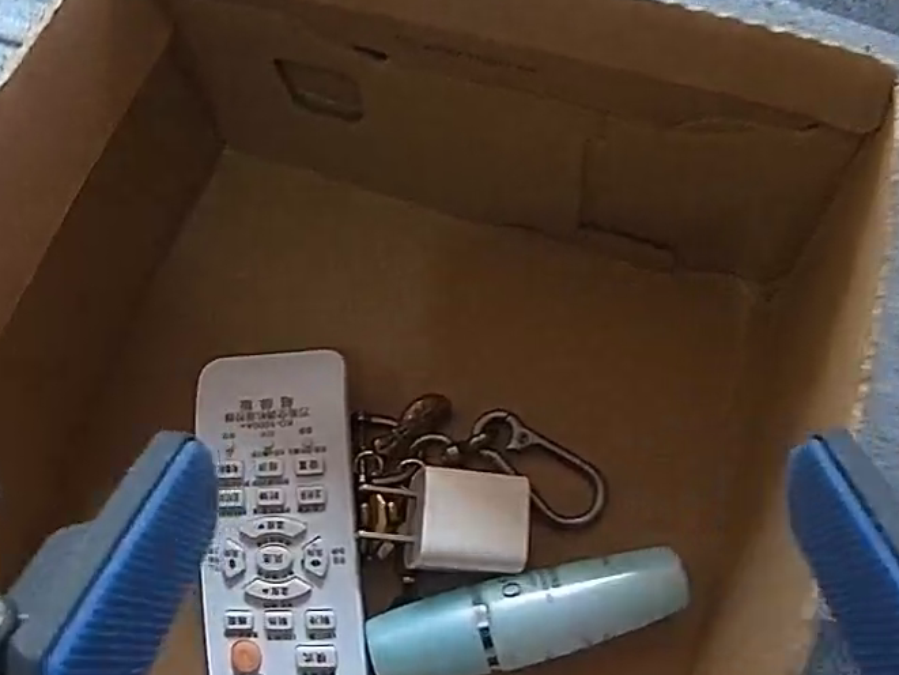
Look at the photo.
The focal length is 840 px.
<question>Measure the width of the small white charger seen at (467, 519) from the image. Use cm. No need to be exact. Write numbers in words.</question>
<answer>Three centimetres.</answer>
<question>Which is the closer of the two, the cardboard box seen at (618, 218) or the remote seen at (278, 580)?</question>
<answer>The remote.</answer>
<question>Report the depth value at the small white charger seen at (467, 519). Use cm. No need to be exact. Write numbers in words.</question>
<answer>Twenty-one centimetres.</answer>
